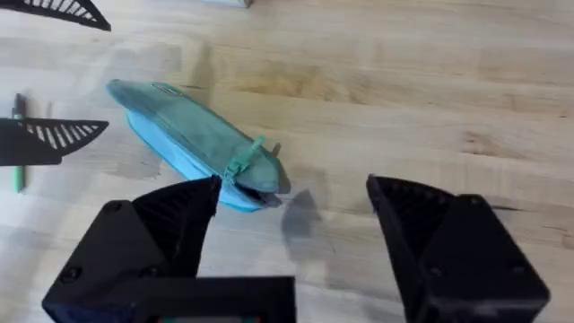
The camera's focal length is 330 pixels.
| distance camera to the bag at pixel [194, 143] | 34 centimetres |
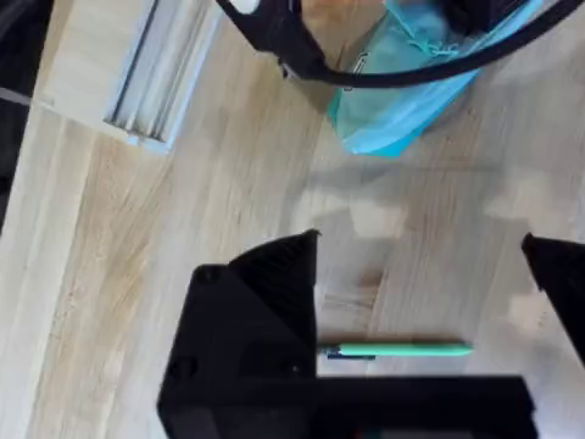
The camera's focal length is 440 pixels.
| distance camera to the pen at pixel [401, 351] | 39 centimetres |
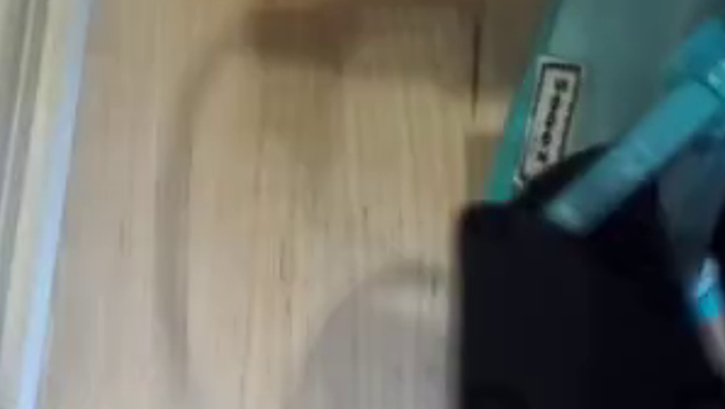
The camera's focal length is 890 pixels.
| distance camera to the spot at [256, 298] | 29 centimetres |
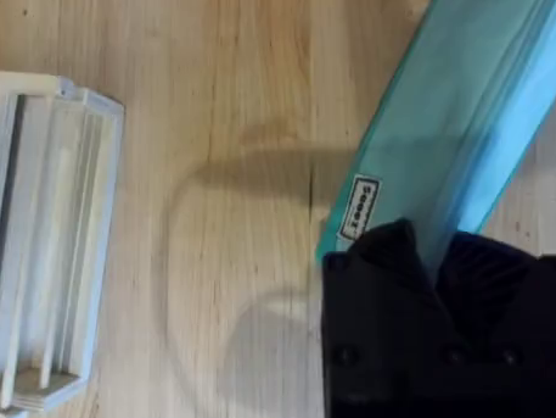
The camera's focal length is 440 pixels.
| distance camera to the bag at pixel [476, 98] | 19 centimetres |
